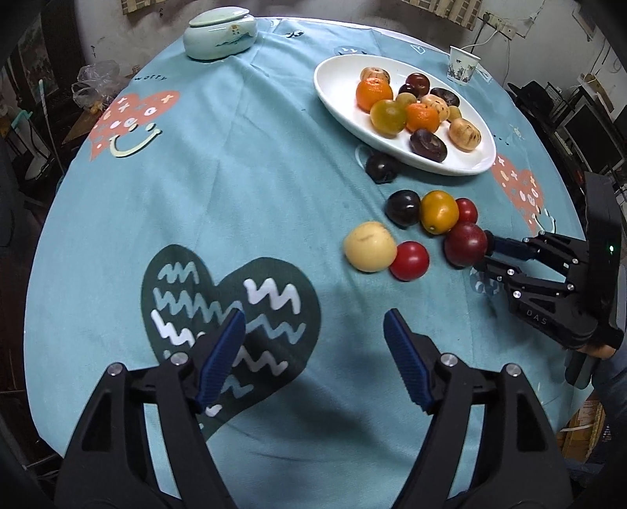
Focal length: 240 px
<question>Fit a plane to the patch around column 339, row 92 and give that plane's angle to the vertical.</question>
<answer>Approximately 72 degrees</answer>
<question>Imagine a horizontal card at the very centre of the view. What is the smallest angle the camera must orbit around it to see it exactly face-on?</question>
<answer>Approximately 22 degrees</answer>
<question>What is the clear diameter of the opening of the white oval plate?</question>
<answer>Approximately 23.7 cm</answer>
